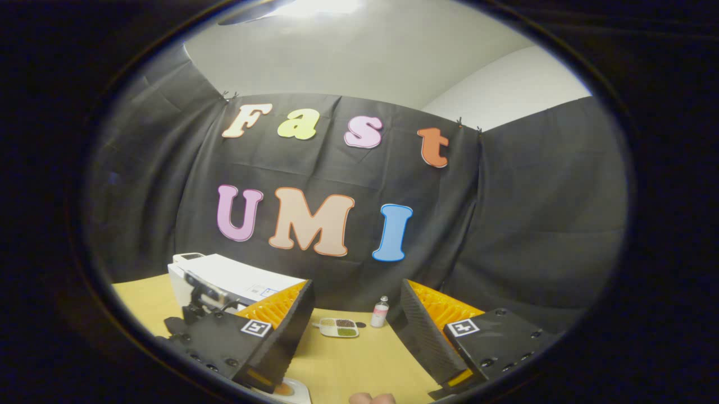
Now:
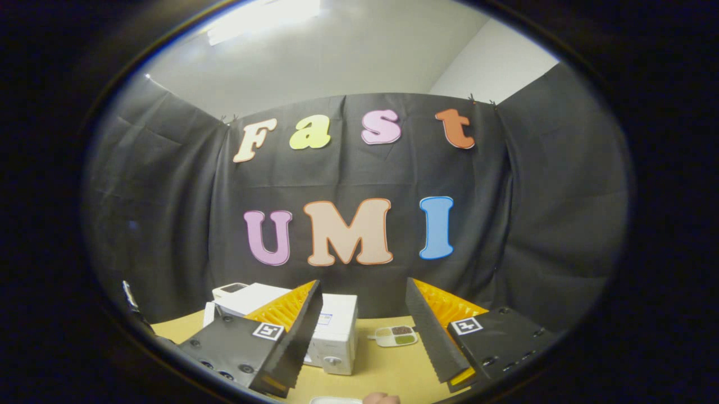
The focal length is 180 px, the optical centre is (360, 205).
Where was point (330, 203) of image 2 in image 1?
[300, 191]
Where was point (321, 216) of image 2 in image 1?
[289, 202]
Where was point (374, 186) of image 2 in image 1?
[343, 184]
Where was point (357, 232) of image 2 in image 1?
[319, 223]
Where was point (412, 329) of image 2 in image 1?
[356, 324]
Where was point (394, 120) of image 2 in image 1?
[378, 128]
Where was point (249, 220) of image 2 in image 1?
[222, 193]
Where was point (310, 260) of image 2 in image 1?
[271, 241]
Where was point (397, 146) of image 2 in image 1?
[373, 152]
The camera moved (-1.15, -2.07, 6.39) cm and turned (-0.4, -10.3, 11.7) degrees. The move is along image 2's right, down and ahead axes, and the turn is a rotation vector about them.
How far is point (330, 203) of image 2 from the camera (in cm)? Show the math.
In image 1: (300, 191)
Lens distortion: small
Without the rotation = (300, 191) rotated by (0.4, 10.3, -11.7) degrees = (332, 199)
Disparity in y = 199 − 203 = -4 px, too small to triangulate
Estimated depth ≈ 75.7 cm
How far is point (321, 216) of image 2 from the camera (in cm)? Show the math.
In image 1: (289, 202)
Lens distortion: small
Without the rotation = (289, 202) rotated by (0.4, 10.3, -11.7) degrees = (325, 211)
Disparity in y = 211 − 216 = -5 px, too small to triangulate
Estimated depth ≈ 75.2 cm
